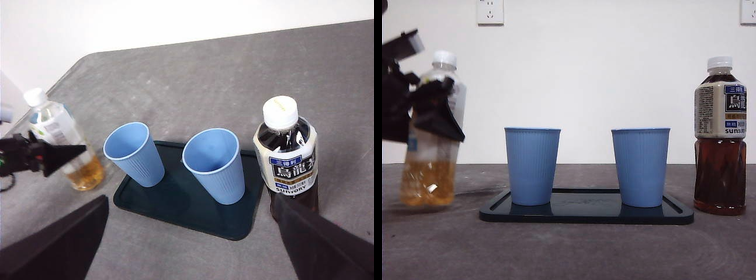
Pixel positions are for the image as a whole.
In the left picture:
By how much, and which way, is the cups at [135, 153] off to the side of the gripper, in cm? 8.9 cm to the left
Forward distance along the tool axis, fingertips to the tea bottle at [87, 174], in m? 0.348 m
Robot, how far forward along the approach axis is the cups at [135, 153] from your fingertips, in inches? 10.8 in
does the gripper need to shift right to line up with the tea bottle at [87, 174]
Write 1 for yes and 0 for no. 0
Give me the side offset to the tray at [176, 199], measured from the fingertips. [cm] 2.7 cm to the left
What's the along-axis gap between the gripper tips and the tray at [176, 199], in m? 0.284 m
